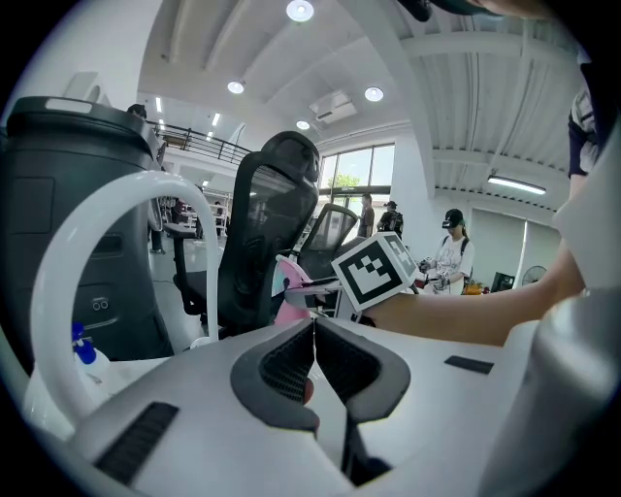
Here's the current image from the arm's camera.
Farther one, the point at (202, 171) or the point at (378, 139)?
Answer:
The point at (378, 139).
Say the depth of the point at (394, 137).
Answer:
372.7 centimeters.
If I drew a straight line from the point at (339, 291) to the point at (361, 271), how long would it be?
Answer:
3.8 centimeters.
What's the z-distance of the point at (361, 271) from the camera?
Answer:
14.8 centimeters.
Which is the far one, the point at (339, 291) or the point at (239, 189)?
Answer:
The point at (239, 189).
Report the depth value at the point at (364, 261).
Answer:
14.7 centimeters.
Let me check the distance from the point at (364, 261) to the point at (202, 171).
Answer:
521.5 centimeters.
